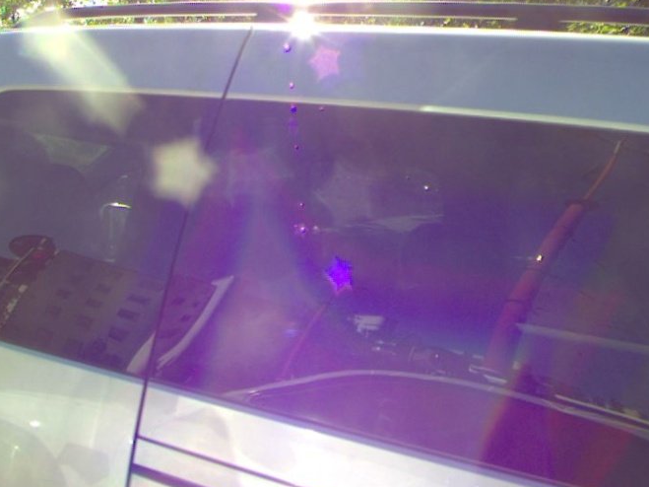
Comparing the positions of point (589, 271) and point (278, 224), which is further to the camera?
point (278, 224)

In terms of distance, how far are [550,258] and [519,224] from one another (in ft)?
0.27

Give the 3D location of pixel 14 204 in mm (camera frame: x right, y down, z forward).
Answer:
(-674, -81, 2090)

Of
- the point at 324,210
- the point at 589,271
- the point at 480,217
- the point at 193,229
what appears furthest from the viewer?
the point at 193,229

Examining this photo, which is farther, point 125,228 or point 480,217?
point 125,228

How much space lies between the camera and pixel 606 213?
150 cm

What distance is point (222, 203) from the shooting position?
5.96ft

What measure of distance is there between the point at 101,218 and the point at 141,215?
0.53ft

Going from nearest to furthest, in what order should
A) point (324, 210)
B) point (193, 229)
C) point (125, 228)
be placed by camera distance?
point (324, 210) < point (193, 229) < point (125, 228)

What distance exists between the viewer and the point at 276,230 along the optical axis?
1799 millimetres

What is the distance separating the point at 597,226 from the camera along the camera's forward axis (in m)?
1.50

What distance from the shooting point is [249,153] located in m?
1.89

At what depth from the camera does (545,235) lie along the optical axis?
5.12 ft

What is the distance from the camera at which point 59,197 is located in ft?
7.24

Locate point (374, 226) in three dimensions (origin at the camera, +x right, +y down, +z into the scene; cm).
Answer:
(9, -3, 177)

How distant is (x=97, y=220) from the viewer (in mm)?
2188

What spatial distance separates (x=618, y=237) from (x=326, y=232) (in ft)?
1.76

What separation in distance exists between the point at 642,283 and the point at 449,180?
37 centimetres

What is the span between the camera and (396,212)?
5.62 feet

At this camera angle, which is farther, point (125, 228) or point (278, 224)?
point (125, 228)

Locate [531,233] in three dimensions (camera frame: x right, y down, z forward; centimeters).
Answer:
(33, -2, 157)

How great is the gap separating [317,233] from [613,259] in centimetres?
51

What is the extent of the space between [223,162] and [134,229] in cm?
38
